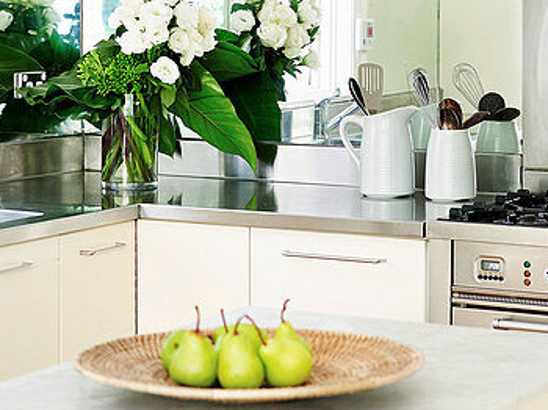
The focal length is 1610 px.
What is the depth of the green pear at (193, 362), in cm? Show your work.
Endpoints: (189, 330), (189, 387)
Physical span ≈ 6.4 cm
Apparent span = 387 - 330 = 57 px
Distance from the camera = focal length × physical span / apparent span = 1610 × 6.4 / 57 = 180.8 cm
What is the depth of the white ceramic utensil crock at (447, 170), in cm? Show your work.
Endpoints: (450, 129), (450, 203)
Physical span ≈ 17.6 cm
Apparent span = 203 - 129 = 74 px
Distance from the camera = focal length × physical span / apparent span = 1610 × 17.6 / 74 = 382.9 cm
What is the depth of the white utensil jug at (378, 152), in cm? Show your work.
Endpoints: (380, 111), (380, 199)
Physical span ≈ 21.0 cm
Apparent span = 199 - 111 = 88 px
Distance from the camera = focal length × physical span / apparent span = 1610 × 21.0 / 88 = 384.2 cm
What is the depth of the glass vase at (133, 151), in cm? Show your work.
Endpoints: (129, 94), (129, 196)
Physical span ≈ 25.9 cm
Apparent span = 196 - 94 = 102 px
Distance from the camera = focal length × physical span / apparent span = 1610 × 25.9 / 102 = 408.8 cm
